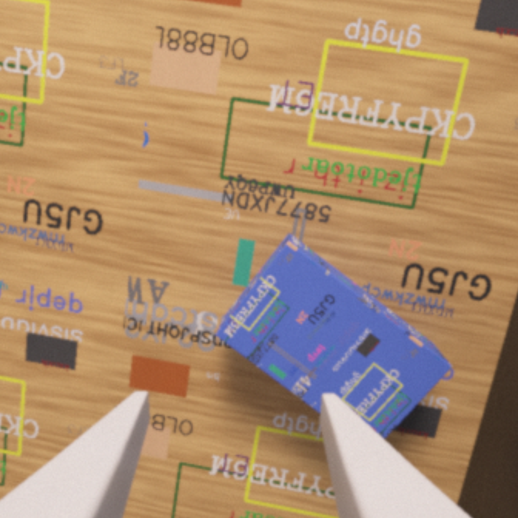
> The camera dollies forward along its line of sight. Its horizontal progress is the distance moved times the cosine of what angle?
~80 deg.
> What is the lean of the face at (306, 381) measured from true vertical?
~90 deg.
